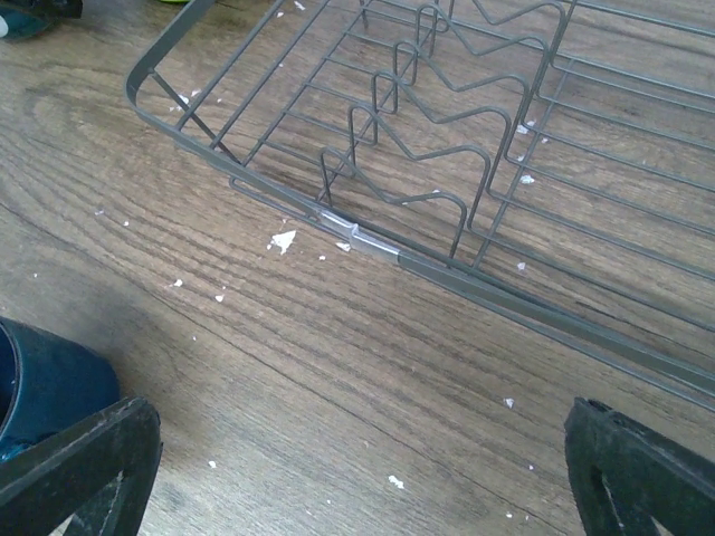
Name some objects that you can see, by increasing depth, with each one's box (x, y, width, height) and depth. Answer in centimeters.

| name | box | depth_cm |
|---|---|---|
| dark teal object | [0, 317, 120, 145] | 21.2 |
| white paint flake | [269, 230, 28, 25] | 30.3 |
| gray metal dish rack | [126, 0, 589, 411] | 34.9 |

